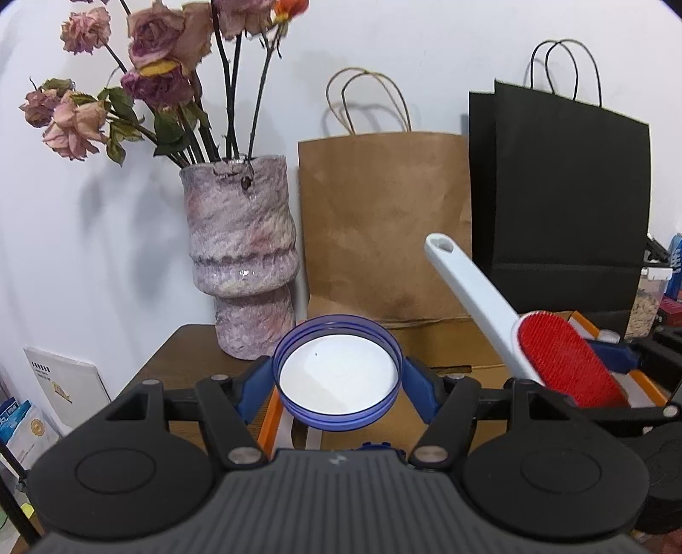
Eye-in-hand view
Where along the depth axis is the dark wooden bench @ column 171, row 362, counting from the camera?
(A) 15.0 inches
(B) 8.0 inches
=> (A) 15.0 inches
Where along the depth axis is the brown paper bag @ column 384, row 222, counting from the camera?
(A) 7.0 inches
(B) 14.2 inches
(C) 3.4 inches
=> (B) 14.2 inches
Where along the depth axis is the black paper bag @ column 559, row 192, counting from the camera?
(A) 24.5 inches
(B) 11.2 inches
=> (B) 11.2 inches
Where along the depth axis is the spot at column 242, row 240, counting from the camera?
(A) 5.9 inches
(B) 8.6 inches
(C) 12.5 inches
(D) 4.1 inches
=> (C) 12.5 inches
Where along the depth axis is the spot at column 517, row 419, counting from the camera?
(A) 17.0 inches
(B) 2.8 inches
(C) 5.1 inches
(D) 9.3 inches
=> (B) 2.8 inches
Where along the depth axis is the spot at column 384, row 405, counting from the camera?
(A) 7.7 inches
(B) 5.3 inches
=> (B) 5.3 inches
